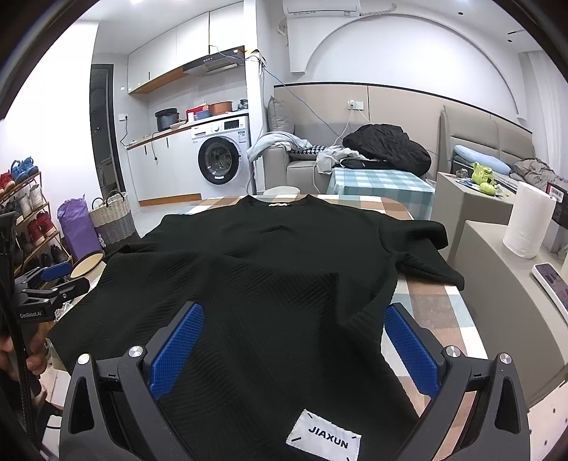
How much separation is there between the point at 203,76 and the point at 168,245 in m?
3.144

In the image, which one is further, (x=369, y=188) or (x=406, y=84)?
(x=406, y=84)

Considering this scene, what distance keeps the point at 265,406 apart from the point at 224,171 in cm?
242.6

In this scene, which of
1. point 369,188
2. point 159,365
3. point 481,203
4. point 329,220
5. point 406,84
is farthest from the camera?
point 406,84

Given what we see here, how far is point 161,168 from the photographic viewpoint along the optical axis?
7.906ft

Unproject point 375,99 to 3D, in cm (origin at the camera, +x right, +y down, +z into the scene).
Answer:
(101.2, -184.5, 216.1)

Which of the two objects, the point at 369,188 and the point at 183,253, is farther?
the point at 369,188

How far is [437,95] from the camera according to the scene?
1901 millimetres

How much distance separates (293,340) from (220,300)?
0.116m

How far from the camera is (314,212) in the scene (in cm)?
52.3

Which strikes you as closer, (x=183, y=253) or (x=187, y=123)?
(x=183, y=253)

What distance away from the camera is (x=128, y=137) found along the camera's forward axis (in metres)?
2.256

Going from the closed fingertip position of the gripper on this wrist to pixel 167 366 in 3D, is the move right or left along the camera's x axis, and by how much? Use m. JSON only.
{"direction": "left", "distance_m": 0.054}

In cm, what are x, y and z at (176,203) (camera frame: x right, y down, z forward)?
(-160.0, -59.6, 264.0)

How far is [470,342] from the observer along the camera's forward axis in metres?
0.175

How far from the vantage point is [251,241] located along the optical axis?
16.08 inches

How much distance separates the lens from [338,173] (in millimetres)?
1524

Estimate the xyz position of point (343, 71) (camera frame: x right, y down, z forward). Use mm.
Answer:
(612, -2192, 2053)

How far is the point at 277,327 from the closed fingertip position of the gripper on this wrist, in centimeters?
11.8

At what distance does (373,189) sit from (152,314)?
4.061 ft

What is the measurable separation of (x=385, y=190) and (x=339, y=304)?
3.772ft

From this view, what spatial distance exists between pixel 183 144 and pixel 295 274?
2.670 m

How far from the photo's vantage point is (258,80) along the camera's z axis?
68.98 inches

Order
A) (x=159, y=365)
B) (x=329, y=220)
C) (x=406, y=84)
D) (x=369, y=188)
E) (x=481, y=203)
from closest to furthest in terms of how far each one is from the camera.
(x=159, y=365)
(x=329, y=220)
(x=481, y=203)
(x=369, y=188)
(x=406, y=84)

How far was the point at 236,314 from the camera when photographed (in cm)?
25.3

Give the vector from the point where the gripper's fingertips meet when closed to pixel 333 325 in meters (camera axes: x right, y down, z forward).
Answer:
(0.039, 0.044, 0.085)

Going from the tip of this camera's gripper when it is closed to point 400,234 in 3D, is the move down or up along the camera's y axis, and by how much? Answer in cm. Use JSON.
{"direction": "up", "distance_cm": 5.9}
